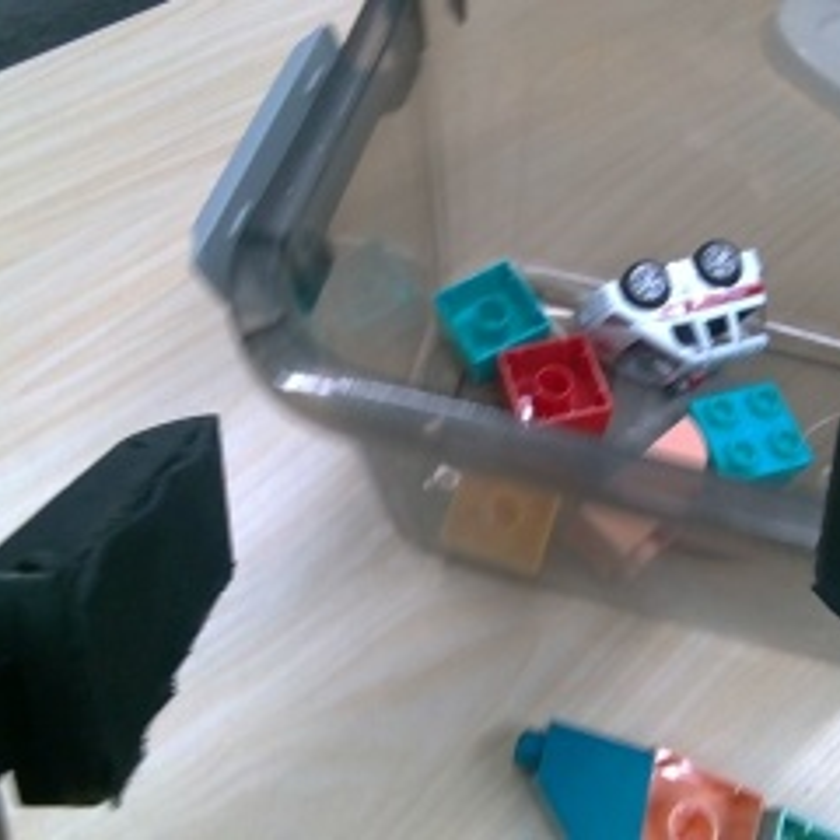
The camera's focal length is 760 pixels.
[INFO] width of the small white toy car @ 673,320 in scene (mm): 43
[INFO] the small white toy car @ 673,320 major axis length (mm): 62
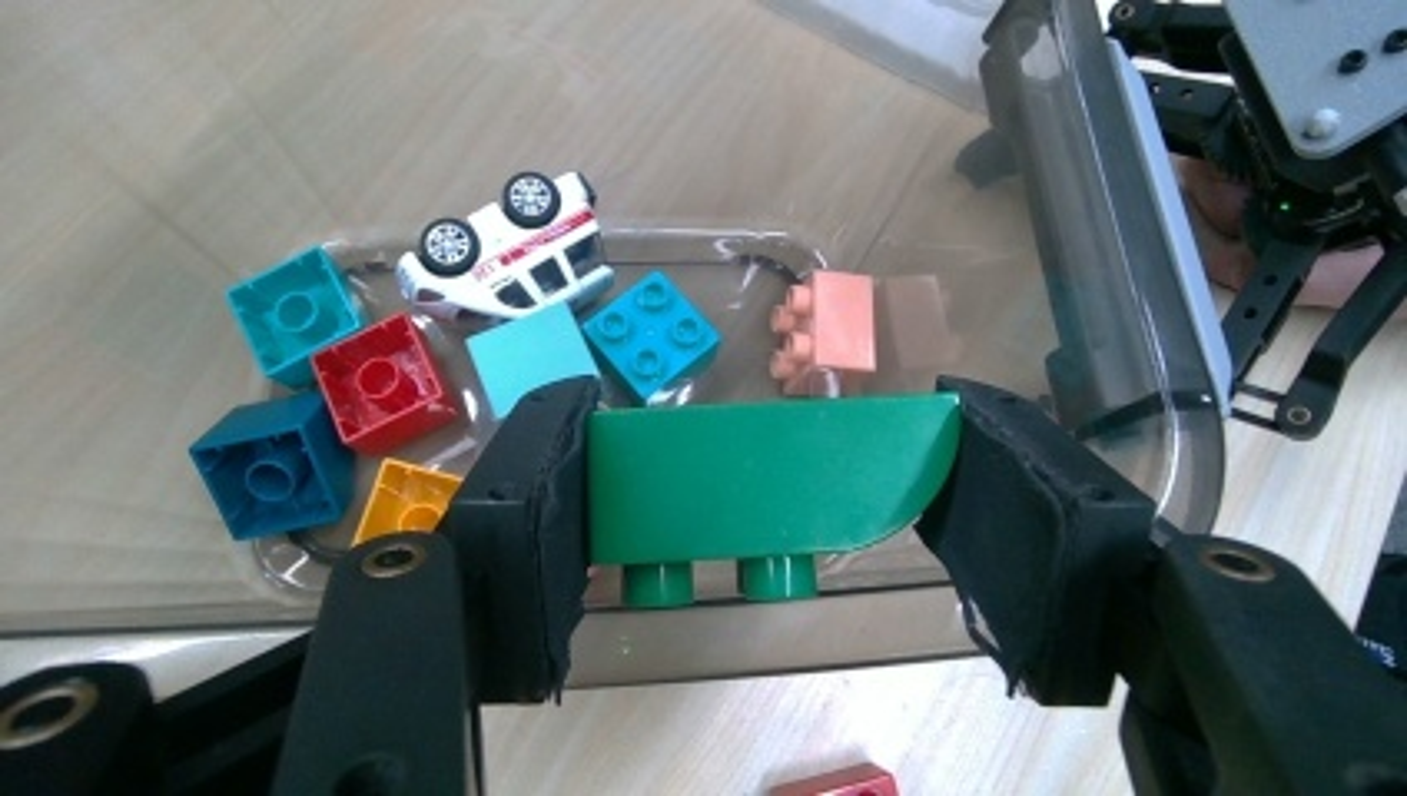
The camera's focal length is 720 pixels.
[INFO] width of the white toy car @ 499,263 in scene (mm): 34
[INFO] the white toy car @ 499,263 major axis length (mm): 60
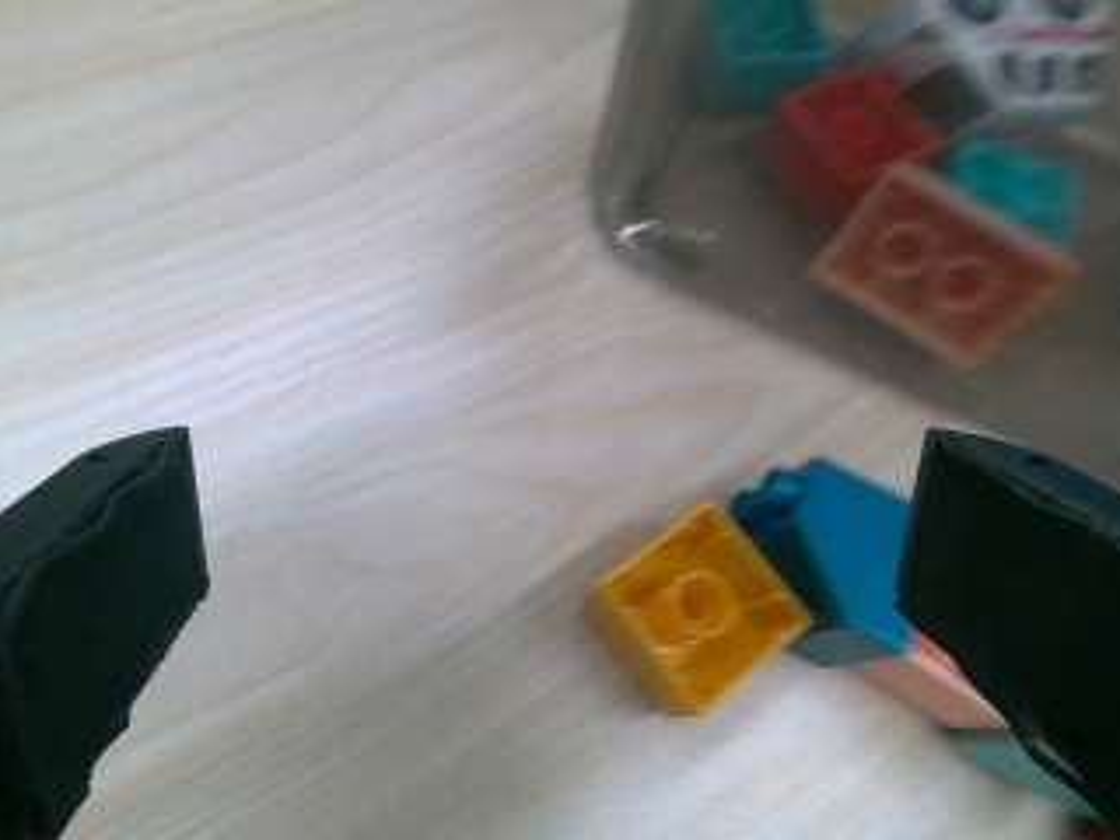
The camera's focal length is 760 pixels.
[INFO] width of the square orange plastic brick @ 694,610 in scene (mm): 36
